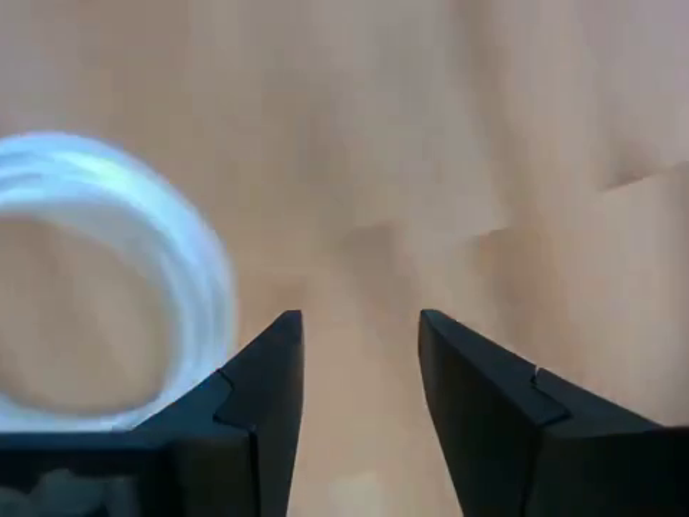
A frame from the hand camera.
(1) the camera and the surface at [472, 478] more than 50mm apart?
Solution: yes
(2) what is distance of the surface at [544, 385] to the camera
A rough figure will do. Reply in plain English.
Solution: The depth is 73mm.
(3) I want to know how far the surface at [450, 183] is from the camera. A rough figure will do. Reply in plain English.
Solution: I'd estimate 187mm.
